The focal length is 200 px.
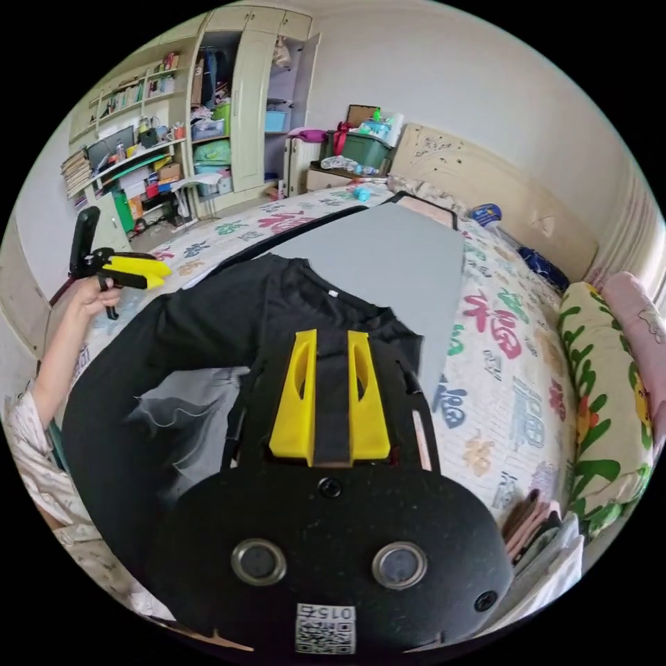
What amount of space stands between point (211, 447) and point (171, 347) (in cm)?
16.9

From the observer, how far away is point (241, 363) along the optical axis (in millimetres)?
256

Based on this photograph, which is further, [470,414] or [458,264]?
[458,264]

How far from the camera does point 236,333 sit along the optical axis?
280 mm

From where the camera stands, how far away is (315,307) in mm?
330

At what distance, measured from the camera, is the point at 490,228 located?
1057 mm

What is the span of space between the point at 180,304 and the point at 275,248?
0.258 meters

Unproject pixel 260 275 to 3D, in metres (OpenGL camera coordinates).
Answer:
(-0.143, 0.124, -0.360)

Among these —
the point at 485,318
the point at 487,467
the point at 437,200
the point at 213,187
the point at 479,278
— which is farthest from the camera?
the point at 213,187

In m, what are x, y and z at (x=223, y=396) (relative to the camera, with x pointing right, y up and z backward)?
(-0.145, -0.077, -0.228)

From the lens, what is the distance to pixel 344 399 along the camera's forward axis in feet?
0.790

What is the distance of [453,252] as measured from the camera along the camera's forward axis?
60.3cm

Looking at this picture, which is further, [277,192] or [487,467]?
[277,192]

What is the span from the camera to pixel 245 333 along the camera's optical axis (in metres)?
0.282

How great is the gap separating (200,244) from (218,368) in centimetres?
43.9

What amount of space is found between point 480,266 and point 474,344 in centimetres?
47.6

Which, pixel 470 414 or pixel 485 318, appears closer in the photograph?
pixel 470 414

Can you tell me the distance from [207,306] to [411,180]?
5.335ft

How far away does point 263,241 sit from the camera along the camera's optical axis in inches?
17.96

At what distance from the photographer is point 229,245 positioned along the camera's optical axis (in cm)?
45.1

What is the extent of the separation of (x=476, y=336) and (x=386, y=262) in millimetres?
279

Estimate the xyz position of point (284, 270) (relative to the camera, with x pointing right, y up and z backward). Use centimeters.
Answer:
(-9.7, 13.6, -37.1)

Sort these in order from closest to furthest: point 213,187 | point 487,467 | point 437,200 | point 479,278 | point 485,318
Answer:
point 487,467 < point 485,318 < point 479,278 < point 437,200 < point 213,187
